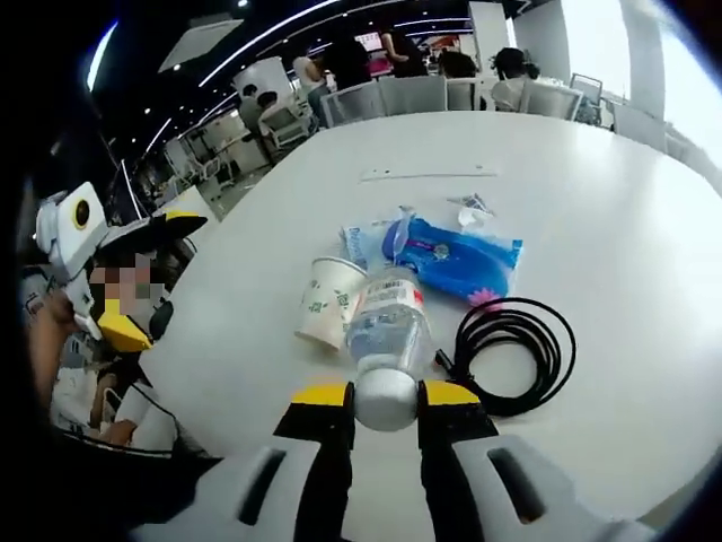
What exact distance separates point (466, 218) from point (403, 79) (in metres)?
1.082

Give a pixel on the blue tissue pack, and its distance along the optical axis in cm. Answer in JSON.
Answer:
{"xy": [451, 258], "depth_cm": 25.8}

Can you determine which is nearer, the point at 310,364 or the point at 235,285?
the point at 310,364

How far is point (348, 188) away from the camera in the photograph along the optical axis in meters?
0.505

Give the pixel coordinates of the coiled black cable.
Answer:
(508, 350)

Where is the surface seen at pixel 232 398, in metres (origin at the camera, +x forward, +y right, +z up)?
(0.244, -0.194, -0.162)

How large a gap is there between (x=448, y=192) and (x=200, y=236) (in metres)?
2.232

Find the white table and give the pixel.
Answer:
(632, 282)

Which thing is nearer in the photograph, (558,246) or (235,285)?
(558,246)

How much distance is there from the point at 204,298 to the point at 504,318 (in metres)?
0.521

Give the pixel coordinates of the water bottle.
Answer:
(387, 326)

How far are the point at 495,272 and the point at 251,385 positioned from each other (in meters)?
0.321

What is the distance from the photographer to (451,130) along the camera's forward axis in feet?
2.071

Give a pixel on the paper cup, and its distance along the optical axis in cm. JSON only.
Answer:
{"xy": [328, 300], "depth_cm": 23.4}

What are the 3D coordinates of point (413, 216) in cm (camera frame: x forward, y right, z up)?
(27.8, 4.1, 7.2)

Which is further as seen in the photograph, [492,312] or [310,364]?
[310,364]

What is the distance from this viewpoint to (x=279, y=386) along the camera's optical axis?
245 mm

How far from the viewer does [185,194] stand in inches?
59.82

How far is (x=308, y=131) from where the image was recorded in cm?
260.3

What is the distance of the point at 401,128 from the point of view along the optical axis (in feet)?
2.432

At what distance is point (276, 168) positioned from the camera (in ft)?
2.619

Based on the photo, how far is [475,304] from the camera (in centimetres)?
23.8
